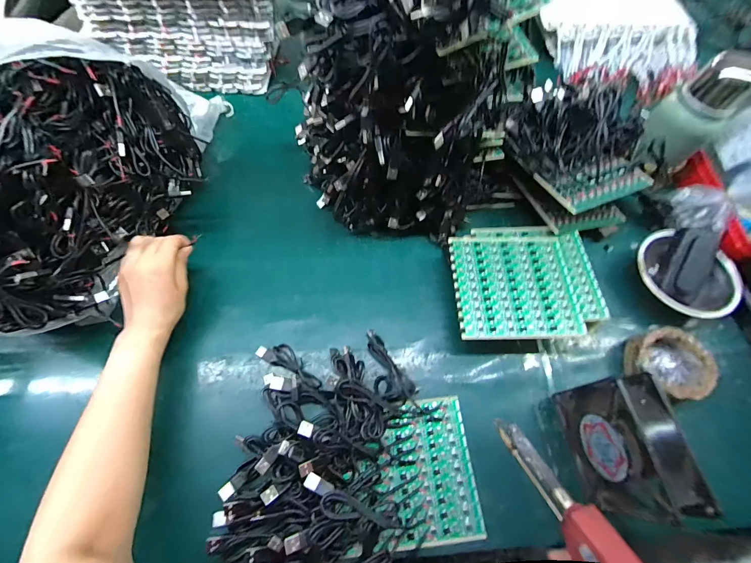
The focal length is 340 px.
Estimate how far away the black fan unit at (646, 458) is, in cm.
34.7
